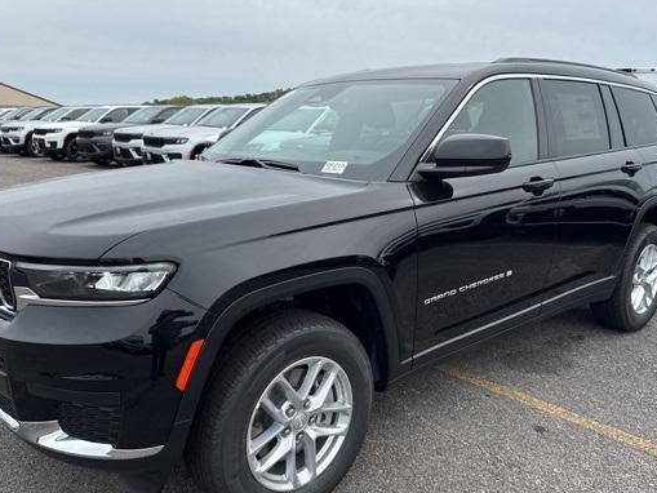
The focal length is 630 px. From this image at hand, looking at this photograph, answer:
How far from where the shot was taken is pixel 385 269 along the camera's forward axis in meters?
2.58

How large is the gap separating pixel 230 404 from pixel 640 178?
3333 mm

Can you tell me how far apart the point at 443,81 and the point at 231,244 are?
161 centimetres

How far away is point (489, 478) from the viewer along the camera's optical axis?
2.74 m

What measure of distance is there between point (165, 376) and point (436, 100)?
1.88 m

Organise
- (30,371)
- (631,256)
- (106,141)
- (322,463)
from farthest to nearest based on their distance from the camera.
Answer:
(106,141) → (631,256) → (322,463) → (30,371)

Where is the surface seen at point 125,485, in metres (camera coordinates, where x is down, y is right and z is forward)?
(0.85, -0.72, 2.19)

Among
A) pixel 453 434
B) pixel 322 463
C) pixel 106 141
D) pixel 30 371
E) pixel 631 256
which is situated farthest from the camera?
pixel 106 141

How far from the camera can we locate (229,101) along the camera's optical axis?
3063 cm

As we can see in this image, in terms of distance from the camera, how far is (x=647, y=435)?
3127 mm

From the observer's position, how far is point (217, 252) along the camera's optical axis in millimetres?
2121

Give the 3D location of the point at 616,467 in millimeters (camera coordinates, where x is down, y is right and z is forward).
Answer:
(999, 1298, 2837)

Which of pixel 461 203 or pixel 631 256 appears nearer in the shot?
pixel 461 203

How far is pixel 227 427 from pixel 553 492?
4.76 feet

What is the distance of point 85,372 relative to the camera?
1.95 m

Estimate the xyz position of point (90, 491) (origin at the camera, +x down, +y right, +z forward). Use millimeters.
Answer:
(1029, -999, 2595)

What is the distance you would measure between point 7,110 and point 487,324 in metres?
29.7

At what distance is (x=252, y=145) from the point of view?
11.6 ft

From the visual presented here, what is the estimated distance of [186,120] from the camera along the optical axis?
1527 cm

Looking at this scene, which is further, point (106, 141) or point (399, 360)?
point (106, 141)

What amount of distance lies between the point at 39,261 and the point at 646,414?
3054 mm

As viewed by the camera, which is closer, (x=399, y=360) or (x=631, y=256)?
(x=399, y=360)

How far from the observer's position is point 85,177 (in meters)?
3.14
